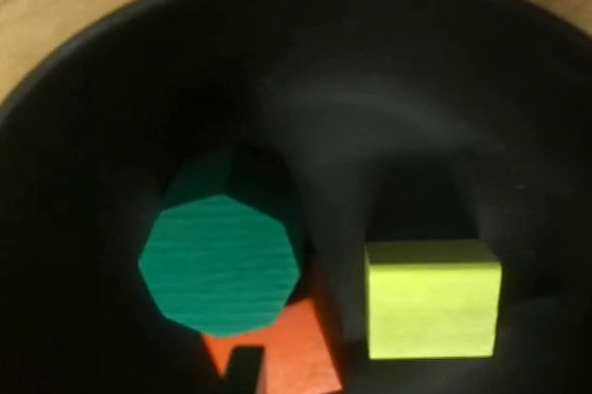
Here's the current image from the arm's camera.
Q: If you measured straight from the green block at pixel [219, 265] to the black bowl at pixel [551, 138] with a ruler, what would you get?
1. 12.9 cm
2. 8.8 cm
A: 2. 8.8 cm
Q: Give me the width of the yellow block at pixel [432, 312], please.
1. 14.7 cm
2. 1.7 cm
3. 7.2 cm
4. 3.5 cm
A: 4. 3.5 cm
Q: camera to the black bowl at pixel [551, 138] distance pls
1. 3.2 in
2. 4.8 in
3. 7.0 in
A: 3. 7.0 in
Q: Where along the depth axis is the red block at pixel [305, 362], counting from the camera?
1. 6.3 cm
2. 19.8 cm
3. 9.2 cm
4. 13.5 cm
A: 2. 19.8 cm
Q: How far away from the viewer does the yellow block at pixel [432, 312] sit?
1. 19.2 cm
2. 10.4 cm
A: 1. 19.2 cm
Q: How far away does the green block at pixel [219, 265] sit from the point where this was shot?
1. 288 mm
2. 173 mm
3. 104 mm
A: 2. 173 mm
